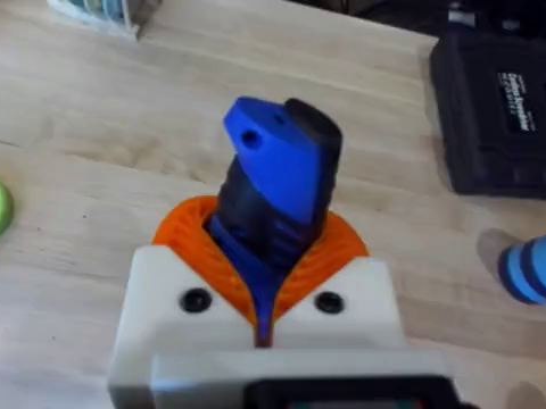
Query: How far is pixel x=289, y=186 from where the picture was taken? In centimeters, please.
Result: 16.3 cm
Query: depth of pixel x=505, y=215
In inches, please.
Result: 22.8 in
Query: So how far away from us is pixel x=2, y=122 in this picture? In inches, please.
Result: 18.9 in
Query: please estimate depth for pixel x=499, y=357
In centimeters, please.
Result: 50.8 cm
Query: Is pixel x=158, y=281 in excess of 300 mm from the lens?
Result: no
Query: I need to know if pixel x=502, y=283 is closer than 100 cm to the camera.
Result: yes
